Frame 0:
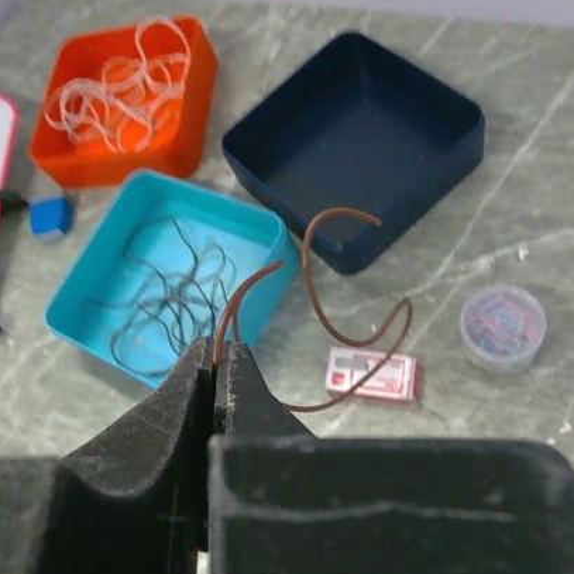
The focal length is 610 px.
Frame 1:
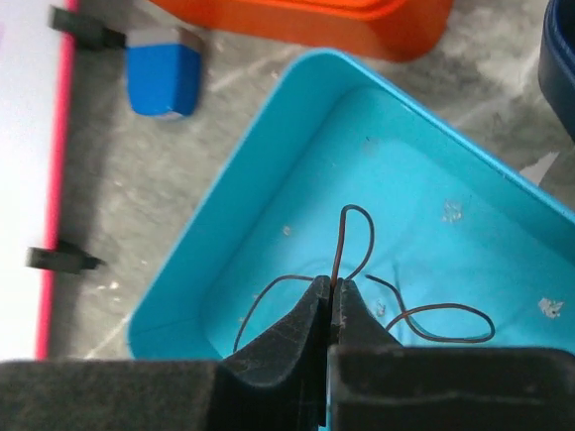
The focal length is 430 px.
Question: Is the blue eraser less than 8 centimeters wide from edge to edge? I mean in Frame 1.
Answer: yes

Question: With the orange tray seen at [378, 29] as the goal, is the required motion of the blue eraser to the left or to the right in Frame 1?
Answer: right

